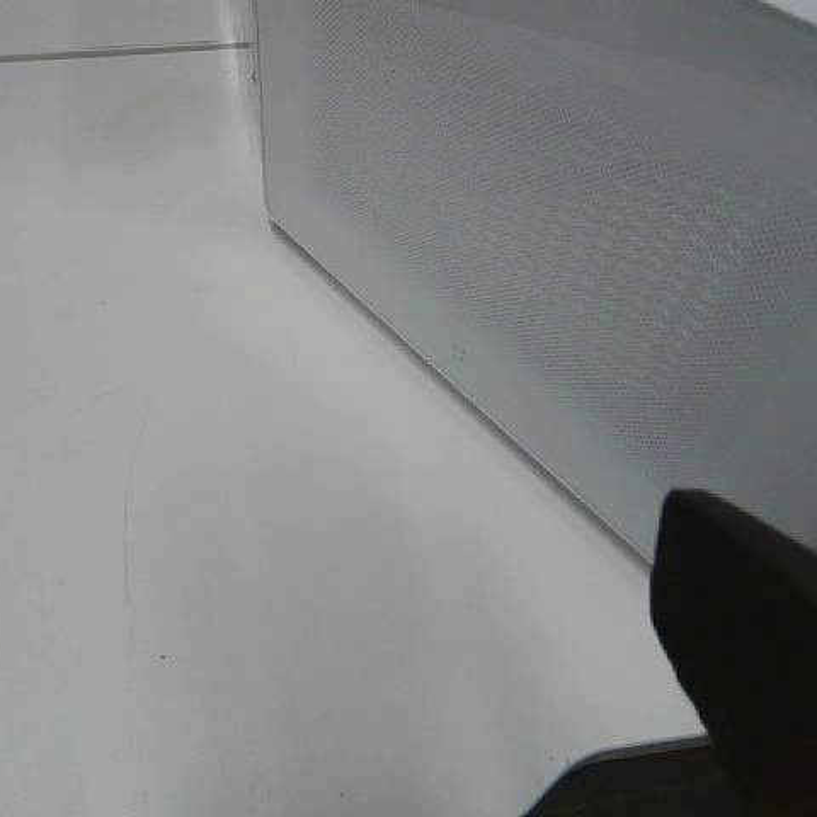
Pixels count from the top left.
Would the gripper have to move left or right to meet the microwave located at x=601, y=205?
right
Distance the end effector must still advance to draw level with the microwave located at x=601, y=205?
21 cm
